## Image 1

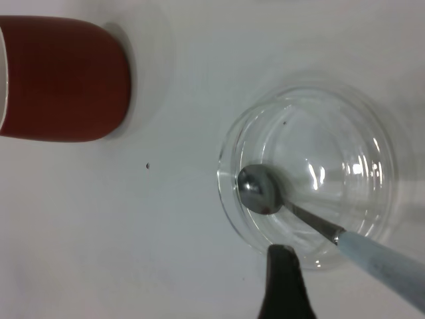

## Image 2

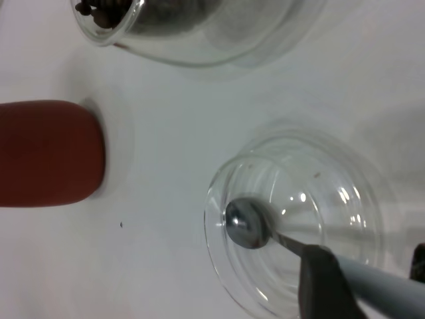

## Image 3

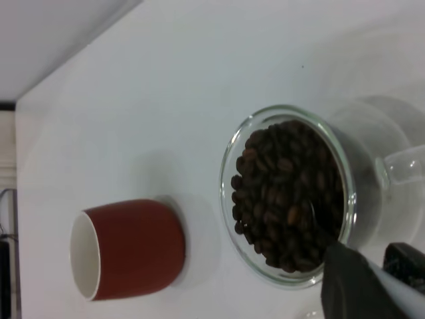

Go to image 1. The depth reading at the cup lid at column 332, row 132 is 190 millimetres.
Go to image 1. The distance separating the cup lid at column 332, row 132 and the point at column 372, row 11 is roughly 54 millimetres.
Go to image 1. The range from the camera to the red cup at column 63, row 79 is 269 millimetres.
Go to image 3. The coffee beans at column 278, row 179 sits 205 millimetres from the camera.
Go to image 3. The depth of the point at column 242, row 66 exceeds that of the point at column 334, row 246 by 209 millimetres.
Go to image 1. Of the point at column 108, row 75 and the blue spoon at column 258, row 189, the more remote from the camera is the point at column 108, row 75.
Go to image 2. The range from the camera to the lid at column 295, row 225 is 196 millimetres.
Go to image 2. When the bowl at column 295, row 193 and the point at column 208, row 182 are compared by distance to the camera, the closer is the bowl at column 295, row 193.
